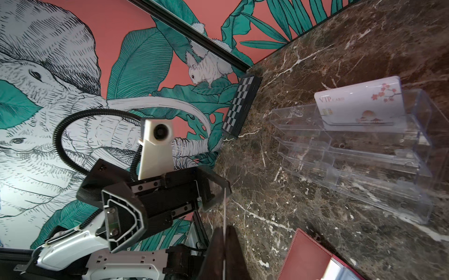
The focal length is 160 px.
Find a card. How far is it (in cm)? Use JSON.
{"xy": [365, 103], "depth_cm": 17.4}
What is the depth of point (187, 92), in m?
0.735
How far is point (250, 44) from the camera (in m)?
0.643
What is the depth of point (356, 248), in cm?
21.6
